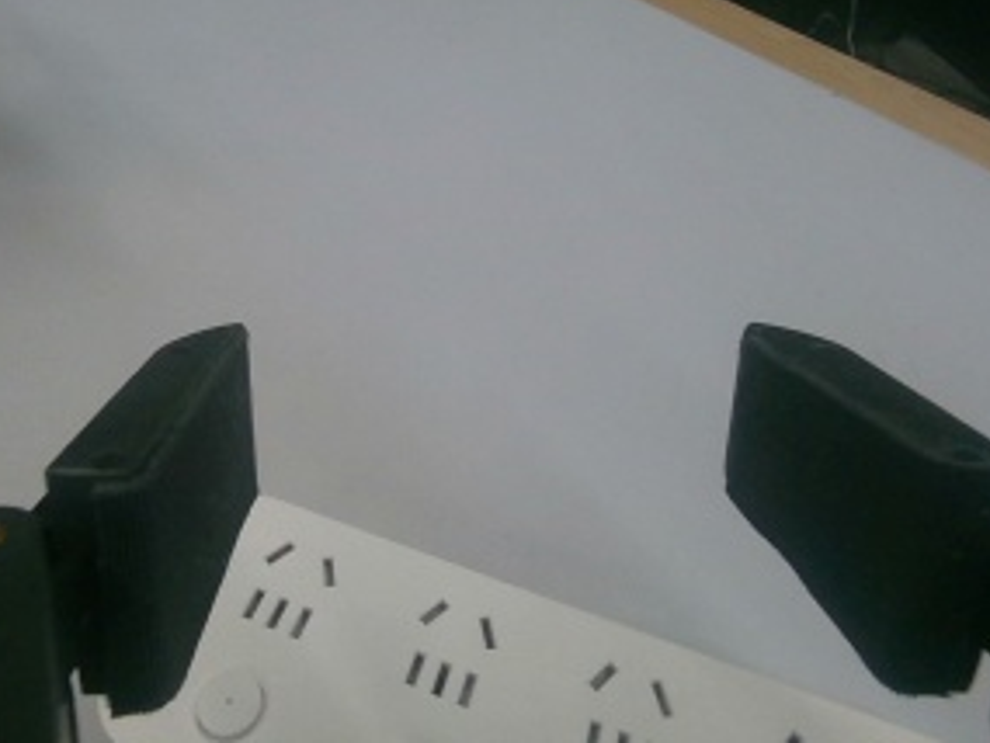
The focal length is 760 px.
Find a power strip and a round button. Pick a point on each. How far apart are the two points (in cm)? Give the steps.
Power strip: at (366, 647), depth ≈ 17.7 cm
Round button: at (234, 699), depth ≈ 16.7 cm
Difference in the image plane ≈ 3.0 cm
Depth difference = 17.7 − 16.7 = 1.0 cm
Straight-line distance = √(difference in the image plane² + depth difference²) = √(3.0² + 1.0²) = 3.2 cm
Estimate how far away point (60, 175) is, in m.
0.350
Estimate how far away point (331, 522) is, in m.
0.200
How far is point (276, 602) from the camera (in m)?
0.184
